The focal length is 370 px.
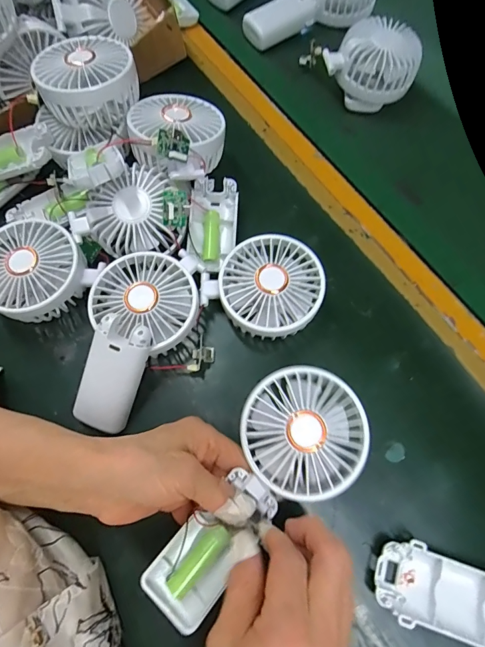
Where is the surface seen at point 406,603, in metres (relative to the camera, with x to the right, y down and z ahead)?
(0.117, 0.199, 0.266)

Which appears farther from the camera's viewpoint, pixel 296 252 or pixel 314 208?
pixel 314 208

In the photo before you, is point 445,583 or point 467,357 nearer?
point 445,583

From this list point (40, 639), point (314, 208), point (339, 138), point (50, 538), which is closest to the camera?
point (40, 639)

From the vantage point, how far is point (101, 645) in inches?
8.83

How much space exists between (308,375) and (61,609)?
0.205 m

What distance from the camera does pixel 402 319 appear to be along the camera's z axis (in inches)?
13.42

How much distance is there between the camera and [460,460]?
11.90 inches

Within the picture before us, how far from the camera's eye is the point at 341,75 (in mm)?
413

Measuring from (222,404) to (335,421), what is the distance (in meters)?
0.102

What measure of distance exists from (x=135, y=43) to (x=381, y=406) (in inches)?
17.27

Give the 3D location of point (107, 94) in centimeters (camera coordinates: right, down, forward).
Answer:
(-11.7, -19.9, 32.5)

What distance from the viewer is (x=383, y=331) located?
1.107ft

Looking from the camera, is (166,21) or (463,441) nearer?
(463,441)

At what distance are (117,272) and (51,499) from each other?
6.94 inches

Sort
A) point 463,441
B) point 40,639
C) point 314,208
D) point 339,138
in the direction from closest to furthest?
point 40,639
point 463,441
point 314,208
point 339,138

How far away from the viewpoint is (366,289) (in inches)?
13.80

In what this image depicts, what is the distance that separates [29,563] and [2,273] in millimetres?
215

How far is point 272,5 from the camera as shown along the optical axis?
464 mm

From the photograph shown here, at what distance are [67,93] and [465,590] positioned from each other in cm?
49.0

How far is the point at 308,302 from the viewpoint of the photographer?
1.018 feet

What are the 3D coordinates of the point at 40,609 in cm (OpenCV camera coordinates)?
(-11.4, 16.1, 21.1)

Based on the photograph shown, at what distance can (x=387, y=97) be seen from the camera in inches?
16.35
